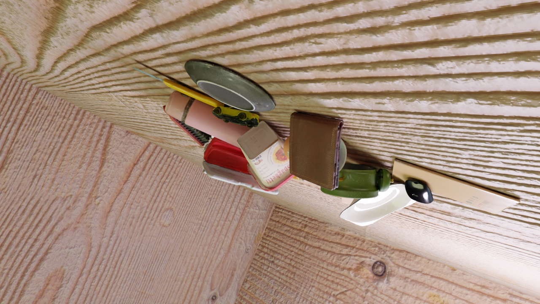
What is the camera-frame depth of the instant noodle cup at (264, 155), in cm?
86.5
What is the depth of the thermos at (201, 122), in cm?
90.8
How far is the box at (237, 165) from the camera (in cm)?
95.4
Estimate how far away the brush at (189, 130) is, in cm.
102.0
